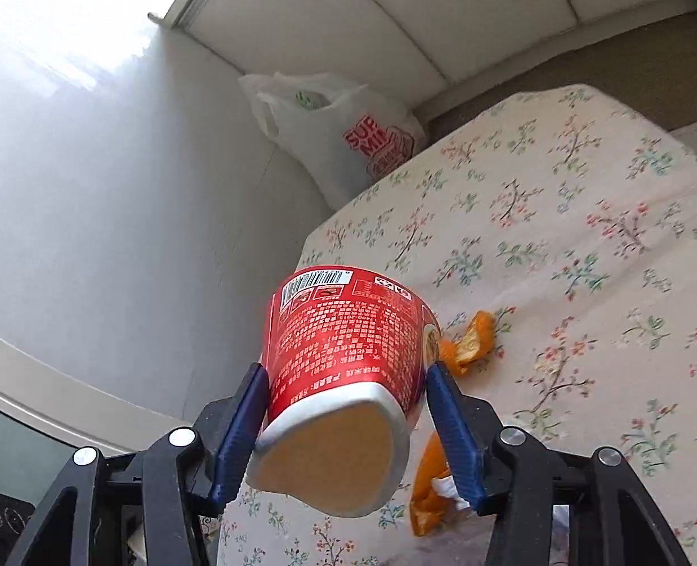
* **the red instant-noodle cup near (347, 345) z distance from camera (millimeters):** 106
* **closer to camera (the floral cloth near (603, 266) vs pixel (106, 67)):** floral cloth near (603, 266)
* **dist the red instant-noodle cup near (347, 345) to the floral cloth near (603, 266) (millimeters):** 209
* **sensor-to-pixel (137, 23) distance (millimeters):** 576
